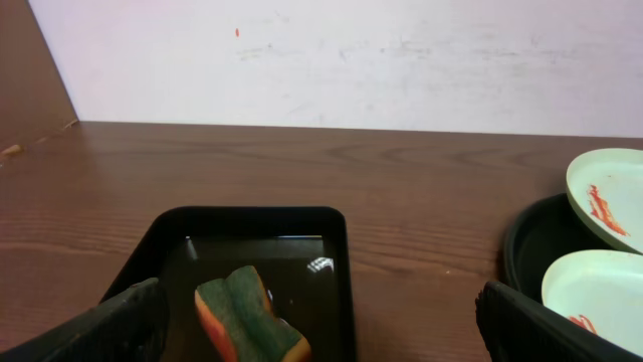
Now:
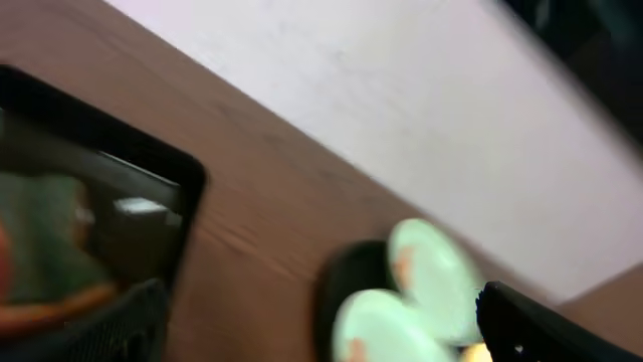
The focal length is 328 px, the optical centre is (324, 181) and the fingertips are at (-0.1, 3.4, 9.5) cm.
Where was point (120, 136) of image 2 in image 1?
[267, 220]
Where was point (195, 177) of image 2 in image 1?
[334, 222]
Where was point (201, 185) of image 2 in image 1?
[343, 226]
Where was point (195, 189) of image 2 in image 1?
[339, 232]
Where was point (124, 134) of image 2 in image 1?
[268, 217]
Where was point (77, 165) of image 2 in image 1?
[250, 255]
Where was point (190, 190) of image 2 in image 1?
[333, 235]
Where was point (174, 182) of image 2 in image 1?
[316, 235]
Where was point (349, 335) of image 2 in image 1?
[563, 315]
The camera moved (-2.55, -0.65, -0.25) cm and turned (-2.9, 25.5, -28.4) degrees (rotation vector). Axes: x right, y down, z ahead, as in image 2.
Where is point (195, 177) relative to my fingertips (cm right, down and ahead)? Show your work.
Match in image 1: (334, 222)
Lens distortion: small
With the camera's turn undone = (334, 222) rotated by (2.9, -25.5, 28.4) degrees = (167, 170)
Parallax in x = 167 - 195 = -28 px
Pixels from centre = 167 - 324 = -157 px
Depth = (focal length * move right - pixels from centre * move ahead) / parallax = (328 * (-2.55) - (-157) * (-0.25)) / (-28) = (-836.4 - 39.25) / (-28) = -875.65 / (-28) = 31.3 cm
Right of the camera = (x - centre x) * depth / focal length = (195 - 324) * 31.3 / 328 = -12.3 cm
Down from the camera = (y - centre y) * depth / focal length = (177 - 181) * 31.3 / 328 = -0.4 cm
Offset = (right, down, depth) - fingertips = (-12.3, -0.4, 31.3) - (-0.1, 3.4, 9.5) = (-12.2, -3.8, 21.8) cm
Between the fingers? no
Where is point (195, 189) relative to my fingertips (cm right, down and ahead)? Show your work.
Match in image 1: (339, 232)
Lens distortion: small
With the camera's turn undone = (339, 232) rotated by (2.9, -25.5, 28.4) degrees = (167, 183)
Parallax in x = 167 - 195 = -28 px
Pixels from centre = 167 - 324 = -157 px
Depth = (focal length * move right - pixels from centre * move ahead) / parallax = (328 * (-2.55) - (-157) * (-0.25)) / (-28) = (-836.4 - 39.25) / (-28) = -875.65 / (-28) = 31.3 cm
Right of the camera = (x - centre x) * depth / focal length = (195 - 324) * 31.3 / 328 = -12.3 cm
Down from the camera = (y - centre y) * depth / focal length = (189 - 181) * 31.3 / 328 = 0.8 cm
Offset = (right, down, depth) - fingertips = (-12.3, 0.8, 31.3) - (-0.1, 3.4, 9.5) = (-12.2, -2.6, 21.8) cm
Between the fingers? no
